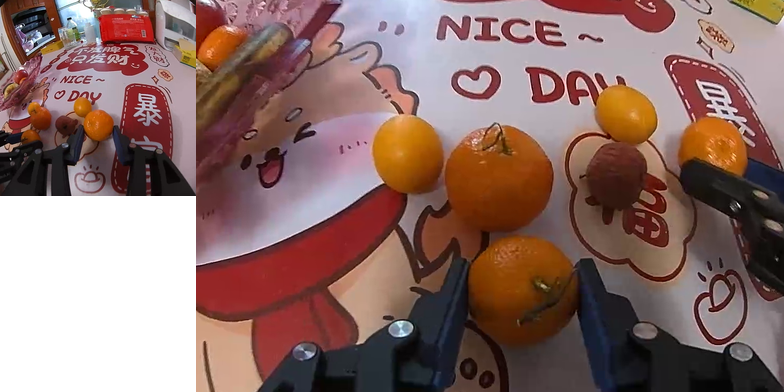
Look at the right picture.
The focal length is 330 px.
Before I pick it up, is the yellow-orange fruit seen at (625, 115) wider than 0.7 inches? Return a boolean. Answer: True
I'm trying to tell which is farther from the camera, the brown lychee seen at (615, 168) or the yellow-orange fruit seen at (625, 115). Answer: yellow-orange fruit
